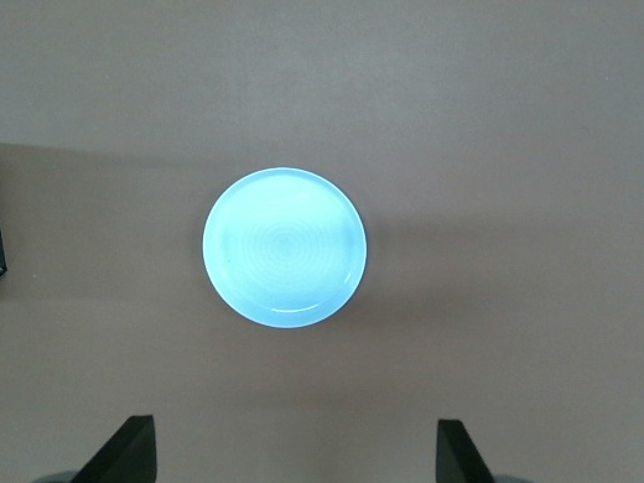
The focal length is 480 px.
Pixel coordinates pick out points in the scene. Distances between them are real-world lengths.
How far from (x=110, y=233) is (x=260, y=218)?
0.179 meters

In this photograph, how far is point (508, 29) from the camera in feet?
1.644

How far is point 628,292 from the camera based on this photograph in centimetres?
55.1

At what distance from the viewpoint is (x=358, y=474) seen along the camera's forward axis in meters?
0.616

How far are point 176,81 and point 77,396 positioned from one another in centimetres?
41.4

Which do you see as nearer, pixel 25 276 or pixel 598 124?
pixel 598 124

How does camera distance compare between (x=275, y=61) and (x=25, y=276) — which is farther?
(x=25, y=276)

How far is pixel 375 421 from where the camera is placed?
599mm

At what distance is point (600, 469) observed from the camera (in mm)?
598

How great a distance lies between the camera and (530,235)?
21.39 inches

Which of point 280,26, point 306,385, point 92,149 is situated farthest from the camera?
point 306,385

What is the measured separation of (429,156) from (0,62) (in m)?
0.481

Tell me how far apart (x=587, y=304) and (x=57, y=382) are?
2.174ft

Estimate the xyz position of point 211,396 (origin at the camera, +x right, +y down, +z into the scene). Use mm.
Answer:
(-140, 197, 603)

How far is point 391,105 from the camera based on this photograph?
1.714ft

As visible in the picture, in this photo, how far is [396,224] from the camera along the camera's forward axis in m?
0.549

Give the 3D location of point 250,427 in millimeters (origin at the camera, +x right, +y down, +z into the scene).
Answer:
(-91, 240, 610)

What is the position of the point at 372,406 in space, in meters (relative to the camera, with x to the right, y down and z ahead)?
(0.063, 0.208, 0.596)

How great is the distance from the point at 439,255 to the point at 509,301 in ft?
0.336

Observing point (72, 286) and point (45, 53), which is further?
point (72, 286)

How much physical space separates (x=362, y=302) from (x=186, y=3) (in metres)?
0.380

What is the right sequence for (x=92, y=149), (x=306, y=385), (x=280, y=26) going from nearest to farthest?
(x=280, y=26)
(x=92, y=149)
(x=306, y=385)

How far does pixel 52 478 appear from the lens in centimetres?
63.8
